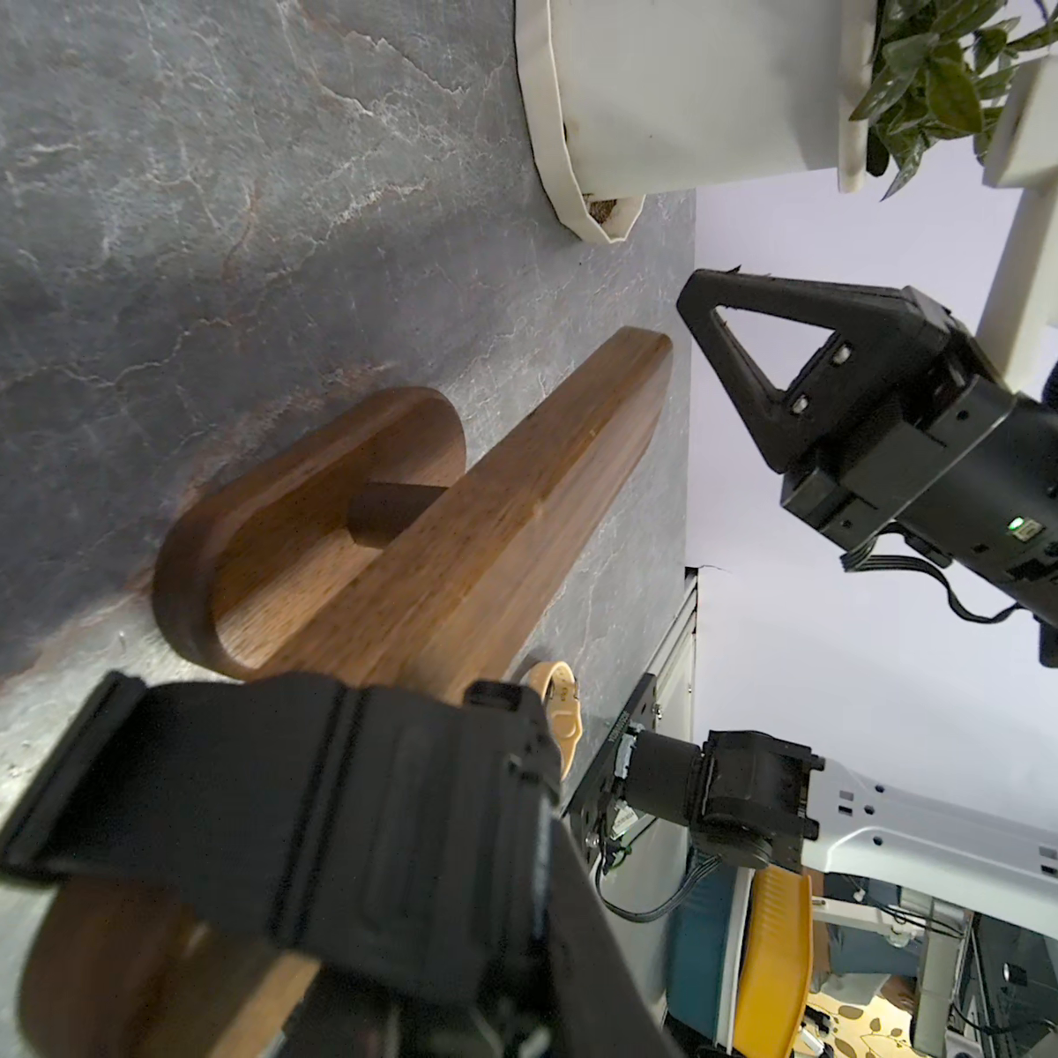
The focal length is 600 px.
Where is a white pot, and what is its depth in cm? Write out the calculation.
Location: (674, 93)
Edges: (527, 121), (847, 121)
Size in the image = 847 - 527 = 320 px
Real size ≈ 13.7 cm
Depth = focal length · real size / size in the image = 600 · 13.7 / 320 = 25.7 cm
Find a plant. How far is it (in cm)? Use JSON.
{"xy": [933, 97], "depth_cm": 20.7}
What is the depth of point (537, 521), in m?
0.14
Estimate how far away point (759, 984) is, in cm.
71.8
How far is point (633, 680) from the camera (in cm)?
55.0
